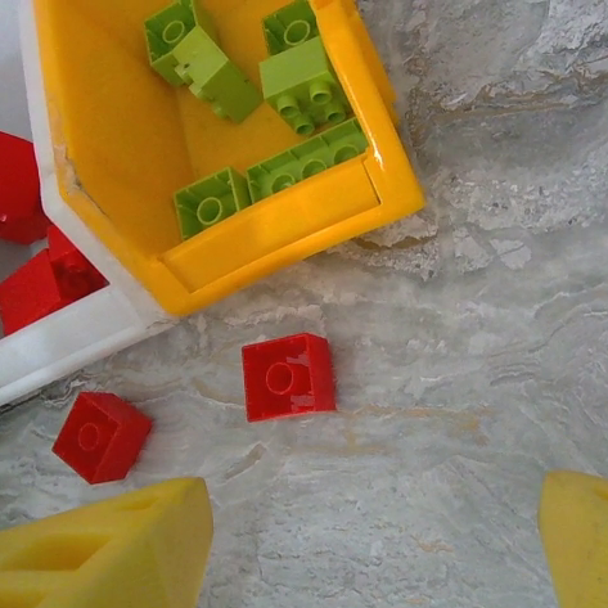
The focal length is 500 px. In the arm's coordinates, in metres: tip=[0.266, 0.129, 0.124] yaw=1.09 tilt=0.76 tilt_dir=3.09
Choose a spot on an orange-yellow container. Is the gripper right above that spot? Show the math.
Orange-yellow container: pixel (279, 223)
Where the gripper would land: (480, 461)
Offset right in the picture: about -0.063 m
Offset up in the picture: about 0.092 m
Picture right, in the arm's axes = (cos(yaw), sin(yaw)) = (cos(1.09), sin(1.09)) = (0.462, 0.887)
Picture up, in the arm's axes = (-sin(yaw), cos(yaw)) = (-0.887, 0.462)
Move = offset right * picture right + offset up * picture up = -0.063 * (0.462, 0.887) + 0.092 * (-0.887, 0.462) = (-0.111, -0.013) m
New position = tip + move = (0.266, 0.129) + (-0.111, -0.013) = (0.155, 0.116) m
Distance to move = sqrt((-0.111)^2 + (-0.013)^2) = 0.112 m
Lined up (within 0.02 m)? 0.112 >= 0.02, so no
